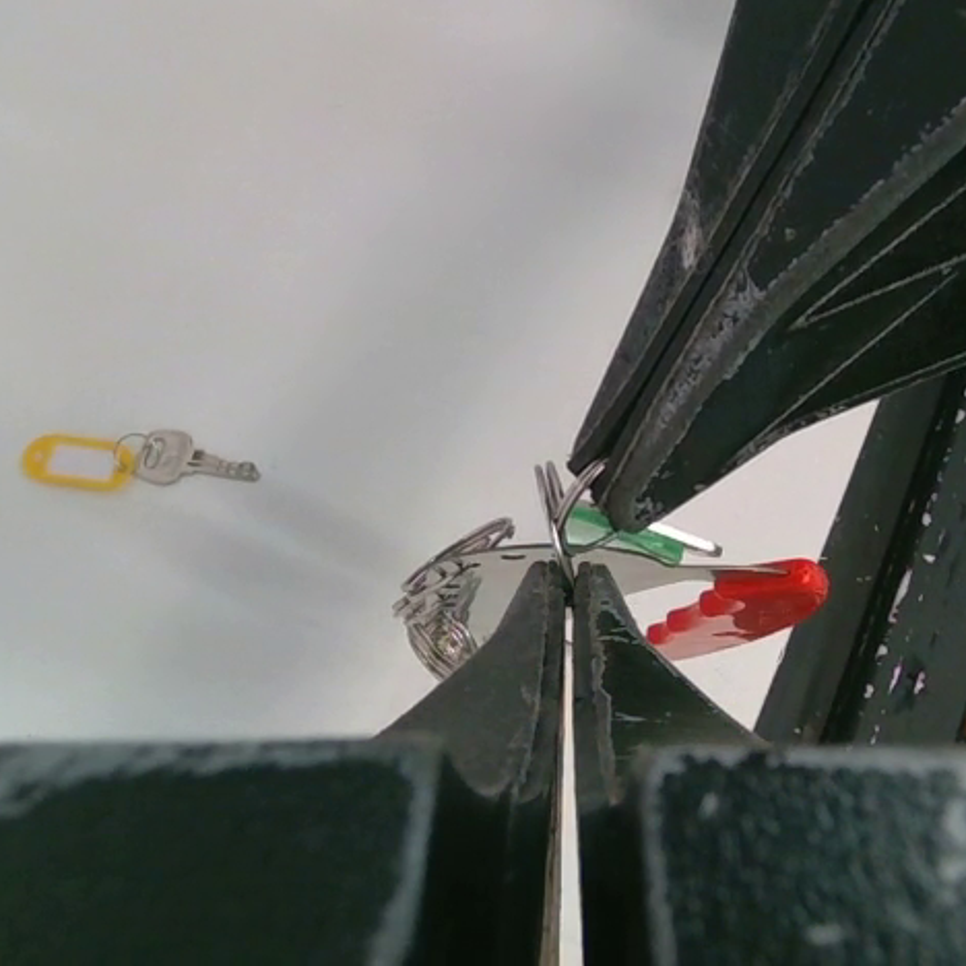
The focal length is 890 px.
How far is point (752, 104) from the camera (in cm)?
10.0
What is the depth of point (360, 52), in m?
0.469
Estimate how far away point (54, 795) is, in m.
0.033
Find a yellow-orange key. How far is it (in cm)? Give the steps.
Location: (38, 455)
Edges: (24, 455), (132, 469)
Size in pixels = √((132 - 24)² + (469 - 455)²) = 109 px
Real size ≈ 5.0 cm
Depth = focal length · real size / size in pixels = 890 · 5.0 / 109 = 40.8 cm
